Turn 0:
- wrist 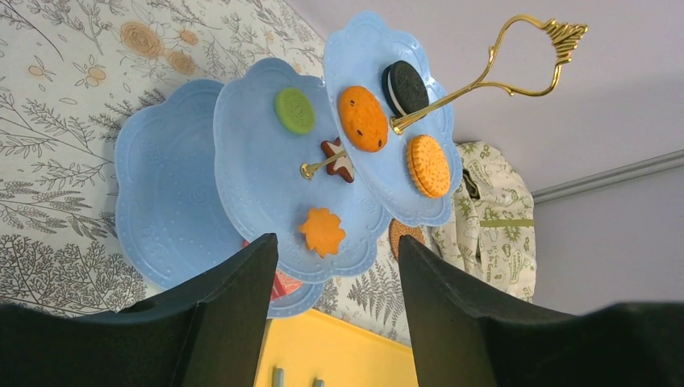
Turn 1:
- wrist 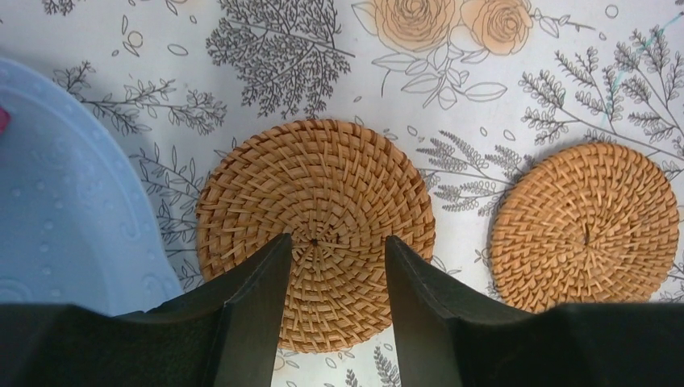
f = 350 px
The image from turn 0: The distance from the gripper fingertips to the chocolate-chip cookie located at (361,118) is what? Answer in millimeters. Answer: Close to 93 mm.
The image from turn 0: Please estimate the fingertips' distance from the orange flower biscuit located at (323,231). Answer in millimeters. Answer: That's about 141 mm.
